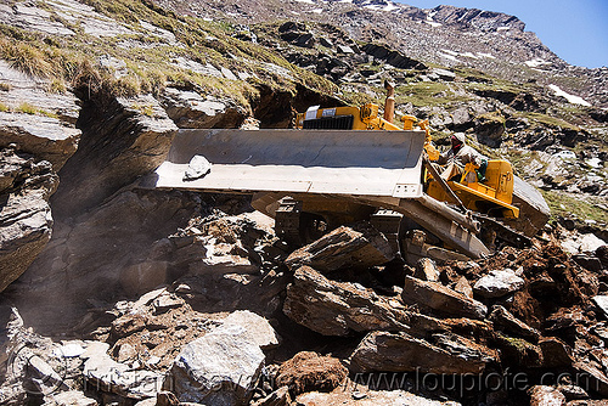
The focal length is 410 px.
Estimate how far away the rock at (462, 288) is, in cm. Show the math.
Edge pixels: (454, 286), (473, 296)
True size ≈ 31.8 cm
Apparent size = √((473 − 454)² + (296 − 286)²) = 21 px
Distance from the camera = focal length × true size / apparent size = 410 × 31.8 / 21 = 620.9 cm
